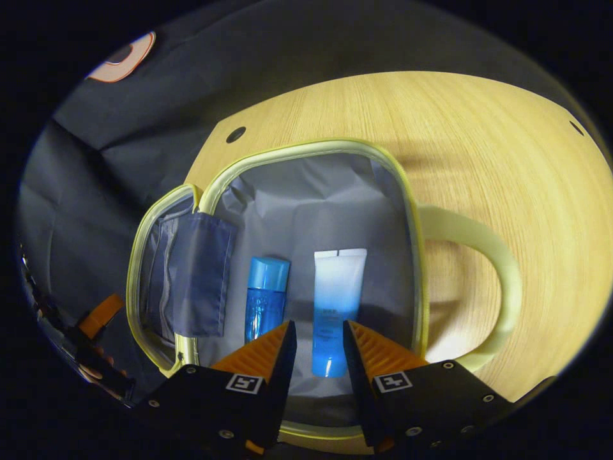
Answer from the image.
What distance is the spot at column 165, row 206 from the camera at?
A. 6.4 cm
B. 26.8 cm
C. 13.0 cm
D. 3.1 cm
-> B
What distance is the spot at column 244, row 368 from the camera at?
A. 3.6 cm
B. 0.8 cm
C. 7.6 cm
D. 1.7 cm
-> C
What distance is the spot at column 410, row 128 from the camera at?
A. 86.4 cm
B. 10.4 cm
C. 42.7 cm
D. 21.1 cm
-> D
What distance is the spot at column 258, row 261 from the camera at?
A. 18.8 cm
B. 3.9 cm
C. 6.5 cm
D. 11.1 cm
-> A
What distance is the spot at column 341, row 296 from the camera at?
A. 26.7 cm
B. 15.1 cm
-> B
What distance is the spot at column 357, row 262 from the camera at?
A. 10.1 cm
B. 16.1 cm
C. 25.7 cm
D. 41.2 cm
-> B
